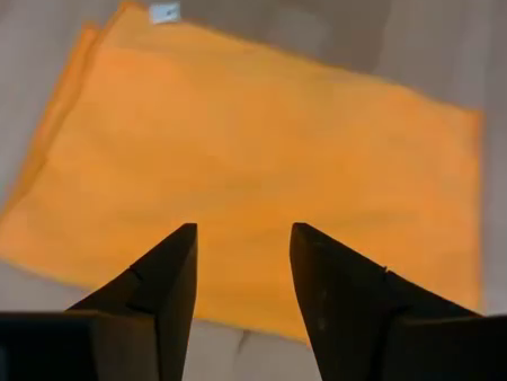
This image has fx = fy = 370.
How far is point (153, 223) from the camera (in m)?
0.232
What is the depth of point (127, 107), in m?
0.255
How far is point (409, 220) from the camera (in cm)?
25.5
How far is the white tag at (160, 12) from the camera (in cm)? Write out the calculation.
True size ~ 2.4 cm
Edges: (149, 14), (179, 11)
Apparent size = sqrt((179 - 149)**2 + (14 - 11)**2) = 30 px
Distance from the camera = focal length * true size / apparent size = 370 * 2.4 / 30 = 29.6 cm
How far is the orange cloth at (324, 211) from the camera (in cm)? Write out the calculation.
True size ~ 31.6 cm
Edges: (41, 125), (479, 258)
Apparent size = sqrt((479 - 41)**2 + (258 - 125)**2) = 458 px
Distance from the camera = focal length * true size / apparent size = 370 * 31.6 / 458 = 25.5 cm
